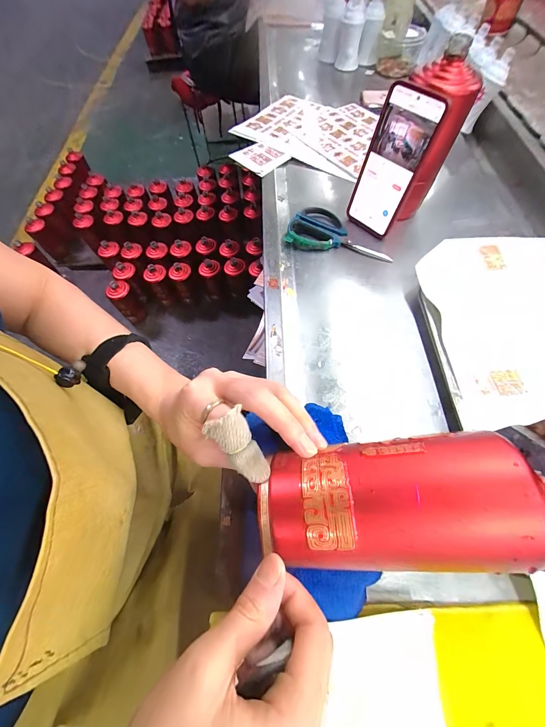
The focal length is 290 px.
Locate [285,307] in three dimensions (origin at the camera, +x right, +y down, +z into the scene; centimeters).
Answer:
(1.8, -7.7, 39.5)

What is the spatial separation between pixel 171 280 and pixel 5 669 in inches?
40.80

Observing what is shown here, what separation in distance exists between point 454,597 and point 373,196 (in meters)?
0.495

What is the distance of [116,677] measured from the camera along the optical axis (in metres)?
0.276

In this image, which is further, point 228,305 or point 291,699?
point 228,305

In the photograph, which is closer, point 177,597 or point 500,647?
point 500,647

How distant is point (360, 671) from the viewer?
0.214 m

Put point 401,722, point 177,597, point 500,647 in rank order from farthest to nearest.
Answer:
point 177,597 > point 500,647 > point 401,722

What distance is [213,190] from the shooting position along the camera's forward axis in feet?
4.088

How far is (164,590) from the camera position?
319 millimetres

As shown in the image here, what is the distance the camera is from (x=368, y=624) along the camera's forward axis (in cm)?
22.3

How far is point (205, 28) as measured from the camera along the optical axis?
1.111m

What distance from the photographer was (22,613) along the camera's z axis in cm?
12.0

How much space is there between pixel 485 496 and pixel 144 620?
0.348m

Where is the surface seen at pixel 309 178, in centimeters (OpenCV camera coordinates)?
(7.2, -35.5, 55.3)

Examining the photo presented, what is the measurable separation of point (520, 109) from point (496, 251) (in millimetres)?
464

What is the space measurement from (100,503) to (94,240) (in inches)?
55.52

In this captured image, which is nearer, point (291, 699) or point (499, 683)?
point (291, 699)

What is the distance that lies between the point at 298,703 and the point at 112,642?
27.6cm

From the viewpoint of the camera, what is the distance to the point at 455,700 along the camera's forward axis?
0.221 meters

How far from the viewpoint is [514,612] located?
0.806ft

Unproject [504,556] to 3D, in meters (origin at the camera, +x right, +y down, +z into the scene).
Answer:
(0.136, 0.113, 0.169)

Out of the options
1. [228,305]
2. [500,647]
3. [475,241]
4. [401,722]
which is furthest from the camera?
[228,305]
